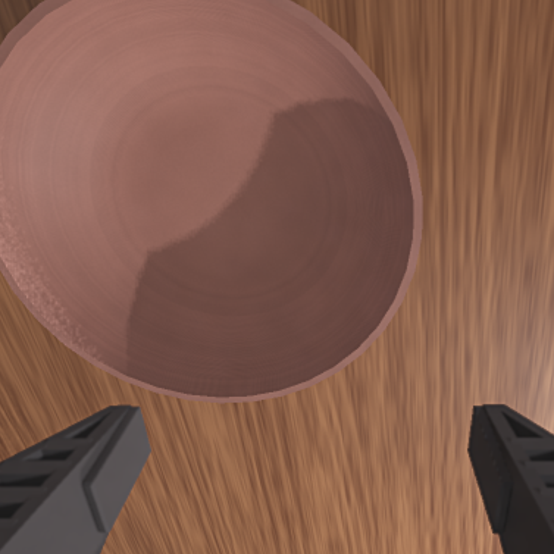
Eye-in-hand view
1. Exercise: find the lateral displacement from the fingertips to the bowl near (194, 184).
2.1 inches left
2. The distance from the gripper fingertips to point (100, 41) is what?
5.4 inches
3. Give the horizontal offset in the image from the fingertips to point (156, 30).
2.1 inches left
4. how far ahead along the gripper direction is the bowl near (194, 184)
4.2 inches
